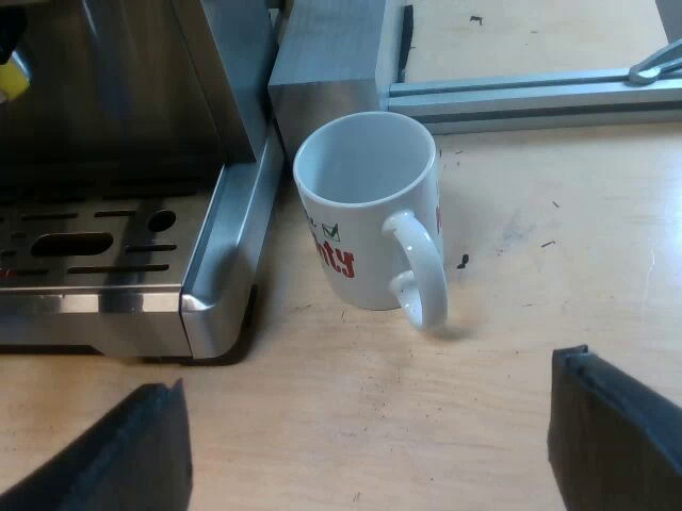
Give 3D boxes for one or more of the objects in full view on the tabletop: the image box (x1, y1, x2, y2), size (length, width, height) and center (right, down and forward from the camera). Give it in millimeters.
- white mug: [293, 112, 448, 330]; [115, 80, 93]; [20, -10, 388] mm

